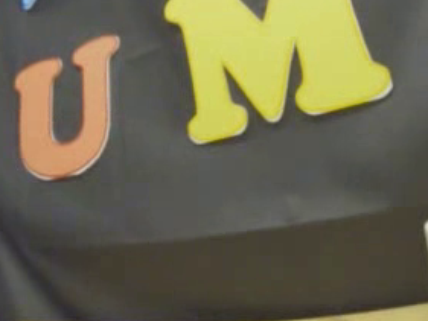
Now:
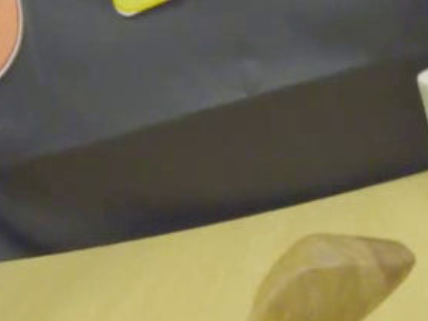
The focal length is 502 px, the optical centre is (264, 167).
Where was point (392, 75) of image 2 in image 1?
[408, 220]
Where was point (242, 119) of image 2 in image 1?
[278, 242]
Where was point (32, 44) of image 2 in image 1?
[114, 151]
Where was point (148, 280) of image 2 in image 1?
out of view
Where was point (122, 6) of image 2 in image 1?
[195, 135]
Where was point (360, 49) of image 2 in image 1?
[383, 196]
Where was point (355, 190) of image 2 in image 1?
[364, 313]
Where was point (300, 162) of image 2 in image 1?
[321, 284]
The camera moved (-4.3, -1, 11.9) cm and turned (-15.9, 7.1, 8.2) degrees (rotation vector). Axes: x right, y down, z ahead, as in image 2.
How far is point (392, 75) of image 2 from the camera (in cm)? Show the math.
Match in image 1: (408, 220)
Lens distortion: too large to triangulate
Depth by eye ≈ 58.2 cm
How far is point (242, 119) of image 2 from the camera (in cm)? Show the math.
Match in image 1: (278, 242)
Lens distortion: too large to triangulate
Depth by eye ≈ 65.6 cm
